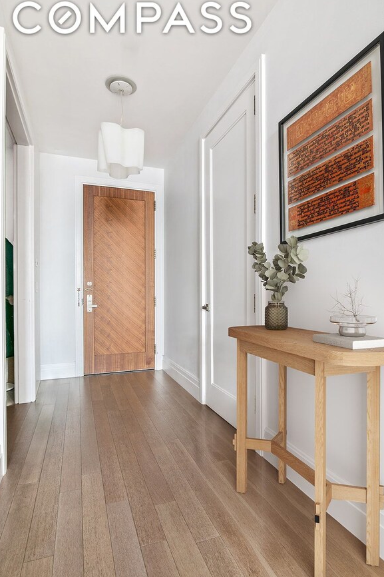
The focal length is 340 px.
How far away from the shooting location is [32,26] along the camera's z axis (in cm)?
212

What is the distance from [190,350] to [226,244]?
4.23 feet

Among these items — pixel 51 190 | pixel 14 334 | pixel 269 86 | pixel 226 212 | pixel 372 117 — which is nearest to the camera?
pixel 372 117

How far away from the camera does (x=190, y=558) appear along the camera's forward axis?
1264 millimetres

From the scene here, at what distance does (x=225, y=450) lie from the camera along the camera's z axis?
2130 mm

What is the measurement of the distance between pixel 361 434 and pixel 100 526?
3.80 feet

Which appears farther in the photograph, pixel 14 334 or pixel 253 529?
pixel 14 334

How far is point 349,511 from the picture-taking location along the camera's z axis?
4.62ft

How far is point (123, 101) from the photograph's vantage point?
292 cm

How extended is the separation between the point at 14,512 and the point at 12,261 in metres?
2.28

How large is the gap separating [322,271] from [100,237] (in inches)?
122

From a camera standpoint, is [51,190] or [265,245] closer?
[265,245]

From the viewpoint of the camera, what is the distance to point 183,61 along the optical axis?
2.42m

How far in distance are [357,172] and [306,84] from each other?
25.1 inches

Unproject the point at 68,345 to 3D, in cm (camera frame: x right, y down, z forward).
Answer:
(-145, 67, 403)

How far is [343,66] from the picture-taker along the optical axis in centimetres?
145

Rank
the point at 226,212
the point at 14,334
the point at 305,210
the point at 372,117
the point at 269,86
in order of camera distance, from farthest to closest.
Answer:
the point at 14,334
the point at 226,212
the point at 269,86
the point at 305,210
the point at 372,117

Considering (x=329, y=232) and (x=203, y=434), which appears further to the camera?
(x=203, y=434)

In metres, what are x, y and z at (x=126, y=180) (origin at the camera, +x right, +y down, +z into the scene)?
(-0.80, -1.33, 4.25)

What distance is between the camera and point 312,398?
65.9 inches

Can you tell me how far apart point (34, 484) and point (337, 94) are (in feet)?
7.81

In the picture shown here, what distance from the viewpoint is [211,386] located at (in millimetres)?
2879

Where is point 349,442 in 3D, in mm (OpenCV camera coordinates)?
(666, 651, 1435)
